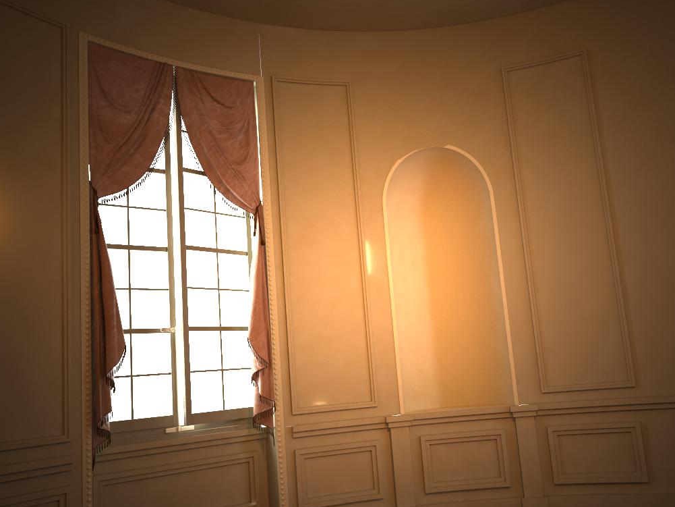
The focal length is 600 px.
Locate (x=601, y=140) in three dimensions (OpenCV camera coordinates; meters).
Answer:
(2.17, -0.93, 4.86)

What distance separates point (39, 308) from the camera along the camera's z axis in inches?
149

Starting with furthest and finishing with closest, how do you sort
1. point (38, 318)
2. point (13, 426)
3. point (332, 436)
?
point (332, 436) → point (38, 318) → point (13, 426)

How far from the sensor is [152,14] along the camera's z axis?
4796 millimetres

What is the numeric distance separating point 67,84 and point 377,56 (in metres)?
2.58

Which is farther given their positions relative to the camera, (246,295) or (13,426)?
(246,295)

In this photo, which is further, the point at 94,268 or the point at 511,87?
the point at 511,87

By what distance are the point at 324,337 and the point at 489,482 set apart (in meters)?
1.75

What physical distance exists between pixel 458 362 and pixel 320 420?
1413 millimetres

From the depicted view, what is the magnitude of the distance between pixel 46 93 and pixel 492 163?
3.43 meters

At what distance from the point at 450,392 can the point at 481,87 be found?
2.71 metres

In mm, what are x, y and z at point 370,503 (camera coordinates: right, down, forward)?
(259, 1961, 4605)

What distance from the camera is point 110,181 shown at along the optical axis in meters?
4.29

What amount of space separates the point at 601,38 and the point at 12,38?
4.41 meters

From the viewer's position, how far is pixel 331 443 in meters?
4.65

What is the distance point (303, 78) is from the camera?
17.2 feet

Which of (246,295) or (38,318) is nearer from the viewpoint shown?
(38,318)

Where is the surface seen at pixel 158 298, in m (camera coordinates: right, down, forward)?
(-1.34, 0.34, 4.55)

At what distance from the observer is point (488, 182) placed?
201 inches

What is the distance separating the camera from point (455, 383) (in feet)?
17.3

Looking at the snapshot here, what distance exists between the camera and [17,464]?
3473 mm

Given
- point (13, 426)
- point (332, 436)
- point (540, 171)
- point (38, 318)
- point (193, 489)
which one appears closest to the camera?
point (13, 426)

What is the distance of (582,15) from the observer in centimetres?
509
